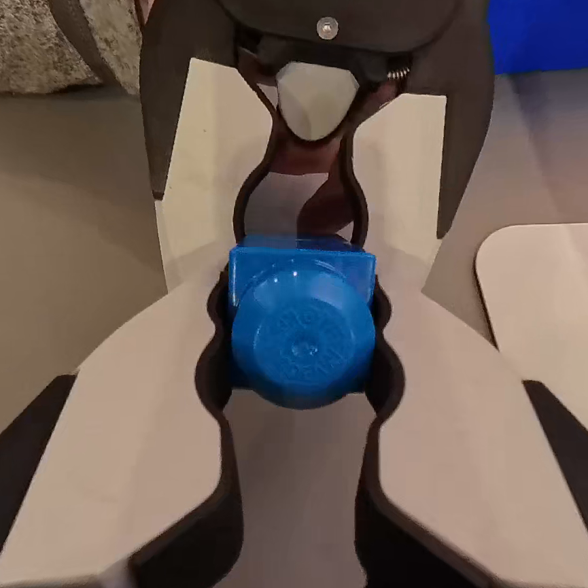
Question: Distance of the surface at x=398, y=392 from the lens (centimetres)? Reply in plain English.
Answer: The surface at x=398, y=392 is at a depth of 9.1 cm.

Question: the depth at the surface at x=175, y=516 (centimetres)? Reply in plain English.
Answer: Looking through the camera, the surface at x=175, y=516 is about 6.9 cm away.

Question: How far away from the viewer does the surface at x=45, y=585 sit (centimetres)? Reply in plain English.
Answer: The surface at x=45, y=585 lies at roughly 6.2 cm from the camera.

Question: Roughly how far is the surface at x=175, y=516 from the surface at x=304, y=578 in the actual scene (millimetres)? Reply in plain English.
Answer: The surface at x=304, y=578 lies at a distance from the surface at x=175, y=516 of about 147 mm.

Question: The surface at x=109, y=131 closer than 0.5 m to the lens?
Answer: Yep.

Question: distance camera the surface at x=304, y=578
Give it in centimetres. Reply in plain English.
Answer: In this image, the depth of the surface at x=304, y=578 is roughly 19.5 cm.

